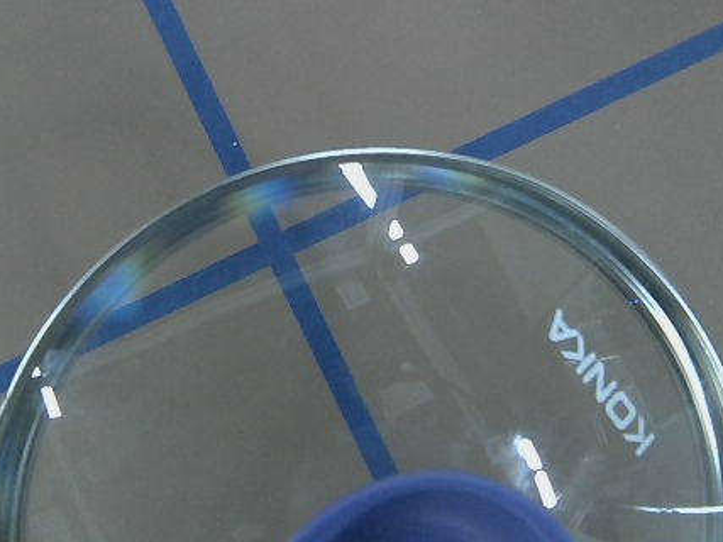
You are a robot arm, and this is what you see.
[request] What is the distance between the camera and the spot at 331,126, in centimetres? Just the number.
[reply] 30.3
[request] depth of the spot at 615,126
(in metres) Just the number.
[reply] 0.308
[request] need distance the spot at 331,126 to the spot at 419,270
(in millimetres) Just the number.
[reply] 66
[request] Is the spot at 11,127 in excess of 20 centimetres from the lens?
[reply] Yes
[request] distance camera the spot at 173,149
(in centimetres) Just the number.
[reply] 30.1
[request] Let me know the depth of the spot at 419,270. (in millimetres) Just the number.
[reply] 303
